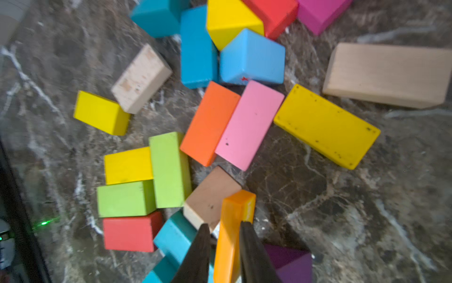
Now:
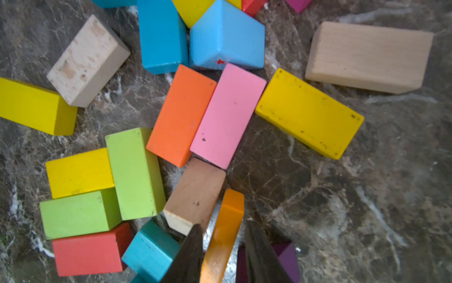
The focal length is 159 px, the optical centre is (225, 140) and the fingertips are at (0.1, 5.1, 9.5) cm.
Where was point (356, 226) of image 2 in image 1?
[375, 240]
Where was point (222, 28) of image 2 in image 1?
[247, 52]
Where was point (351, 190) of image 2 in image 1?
[369, 202]
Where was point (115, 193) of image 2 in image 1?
[153, 184]
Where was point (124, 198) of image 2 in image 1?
[159, 189]
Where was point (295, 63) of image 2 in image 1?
[313, 79]
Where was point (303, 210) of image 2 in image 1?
[318, 217]
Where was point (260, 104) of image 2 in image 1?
[278, 115]
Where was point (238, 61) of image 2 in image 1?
[259, 78]
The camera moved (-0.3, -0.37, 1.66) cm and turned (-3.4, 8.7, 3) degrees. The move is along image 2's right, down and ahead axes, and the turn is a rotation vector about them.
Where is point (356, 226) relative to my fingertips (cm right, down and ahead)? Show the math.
Match in image 1: (375, 240)
Lens distortion: small
Corrected for the turn = (375, 240) rotated by (3.4, -8.7, -3) degrees = (335, 211)
Parallax in x = 335 - 356 = -21 px
Pixels from centre = 335 - 225 = 110 px
Depth = (focal length * move right - pixels from centre * move ahead) / parallax = (159 * (-0.3) - 110 * 1.66) / (-21) = (-47.7 - 182.6) / (-21) = -230.3 / (-21) = 11.0 cm
Right of the camera ~ 9.1 cm
Down from the camera ~ 5.6 cm
From the fingertips = (right, down, depth) - fingertips = (9.1, 5.6, 11.0) - (0.1, 5.1, 9.5) = (9.0, 0.5, 1.5) cm
Between the fingers? no
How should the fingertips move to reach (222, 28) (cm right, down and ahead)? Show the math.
Match in image 1: (247, 52)
Lens distortion: small
Corrected for the turn = (247, 52) rotated by (3.4, -8.7, -3) degrees = (218, 40)
Parallax in y = 40 - 28 = 12 px
Pixels from centre = 40 - 140 = -100 px
Depth = (focal length * move down - pixels from centre * move ahead) / parallax = (159 * (-0.37) - (-100) * 1.66) / 12 = (-58.83 - (-166)) / 12 = 107.17 / 12 = 8.9 cm
Right of the camera ~ -0.1 cm
Down from the camera ~ -5.9 cm
From the fingertips = (right, down, depth) - fingertips = (-0.1, -5.9, 8.9) - (0.1, 5.1, 9.5) = (-0.2, -11.0, -0.6) cm
Between the fingers? no
